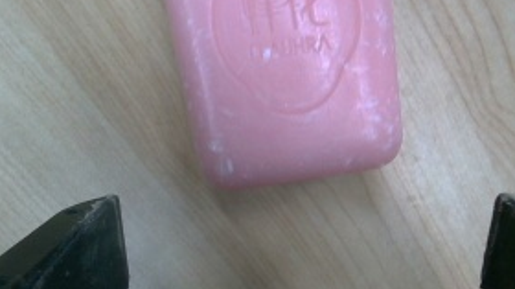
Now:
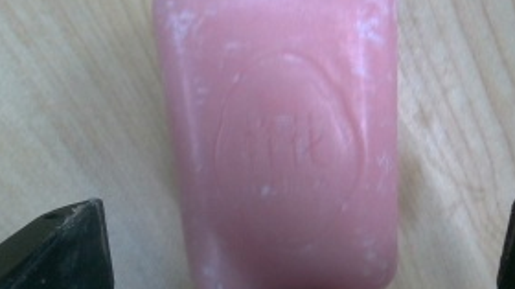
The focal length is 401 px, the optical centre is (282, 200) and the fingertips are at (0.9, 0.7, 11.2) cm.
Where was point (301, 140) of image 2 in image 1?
out of view
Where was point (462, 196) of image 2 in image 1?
[457, 83]
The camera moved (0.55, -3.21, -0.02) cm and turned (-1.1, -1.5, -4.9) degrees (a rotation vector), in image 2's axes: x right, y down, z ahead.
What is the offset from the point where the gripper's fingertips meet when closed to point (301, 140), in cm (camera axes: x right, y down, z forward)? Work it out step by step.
In image 1: out of view, so can't triangulate
Depth by eye ≈ 8.4 cm
Right of the camera = (x - centre x) * depth / focal length = (301 - 282) * 8.4 / 401 = 0.4 cm
Down from the camera = (y - centre y) * depth / focal length = (140 - 200) * 8.4 / 401 = -1.3 cm
From the fingertips = (right, down, depth) - fingertips = (0.4, -1.3, 8.4) - (0.9, 0.7, 11.2) = (-0.5, -2.0, -2.8) cm
Between the fingers? no
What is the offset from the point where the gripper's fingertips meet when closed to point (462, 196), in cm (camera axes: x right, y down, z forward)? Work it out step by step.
In image 1: (457, 83)
Lens distortion: small
Without the rotation = (457, 83) rotated by (1.1, 1.5, 4.9) degrees = (481, 89)
Parallax in y = 89 - 196 = -107 px
Pixels from centre = 89 - 200 = -111 px
Depth = (focal length * move down - pixels from centre * move ahead) / parallax = (401 * (-3.21) - (-111) * (-0.02)) / (-107) = (-1287.21 - 2.22) / (-107) = -1289.43 / (-107) = 12.1 cm
Right of the camera = (x - centre x) * depth / focal length = (462 - 282) * 12.1 / 401 = 5.4 cm
Down from the camera = (y - centre y) * depth / focal length = (196 - 200) * 12.1 / 401 = -0.1 cm
From the fingertips = (right, down, depth) - fingertips = (5.4, -0.1, 12.1) - (0.9, 0.7, 11.2) = (4.5, -0.8, 0.9) cm
Between the fingers? maybe
